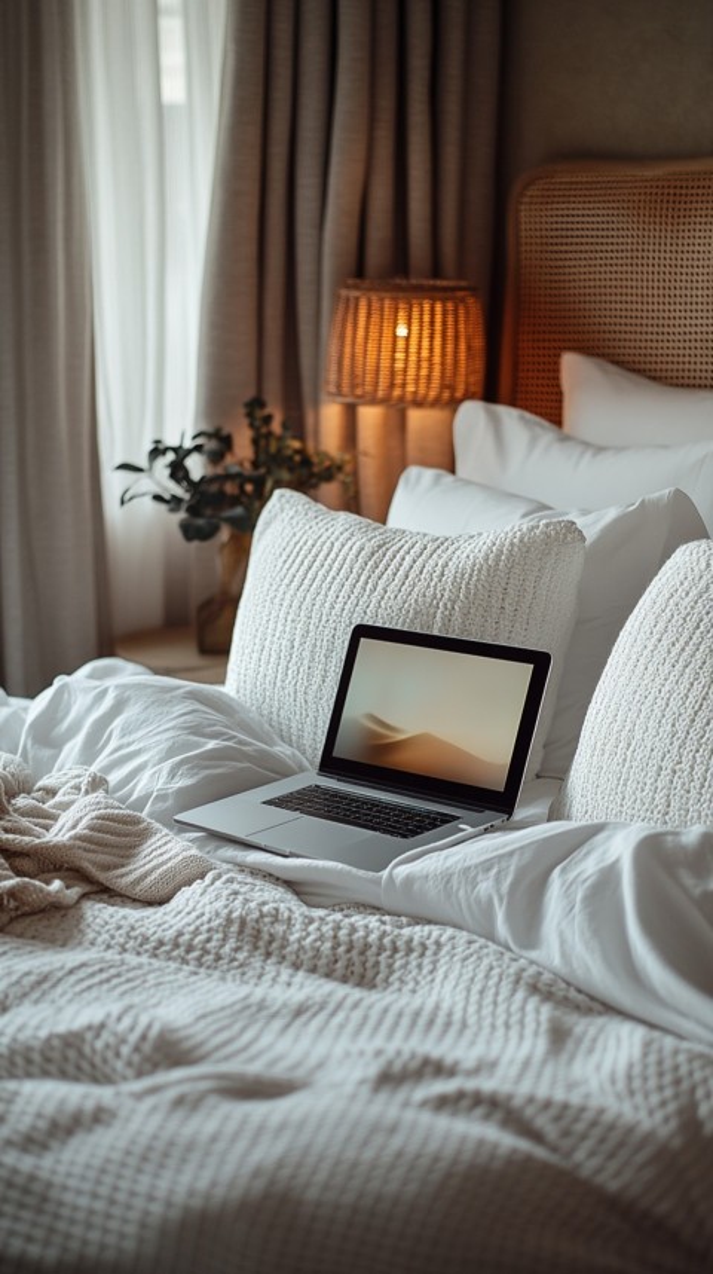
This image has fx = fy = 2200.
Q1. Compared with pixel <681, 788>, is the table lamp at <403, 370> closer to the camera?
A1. Nope

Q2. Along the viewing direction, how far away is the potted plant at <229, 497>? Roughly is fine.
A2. 3.9 m

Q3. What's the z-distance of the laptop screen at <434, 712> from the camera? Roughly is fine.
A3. 2.8 m

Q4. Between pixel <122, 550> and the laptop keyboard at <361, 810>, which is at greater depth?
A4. Pixel <122, 550>

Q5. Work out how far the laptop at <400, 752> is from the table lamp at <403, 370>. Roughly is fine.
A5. 1.2 m

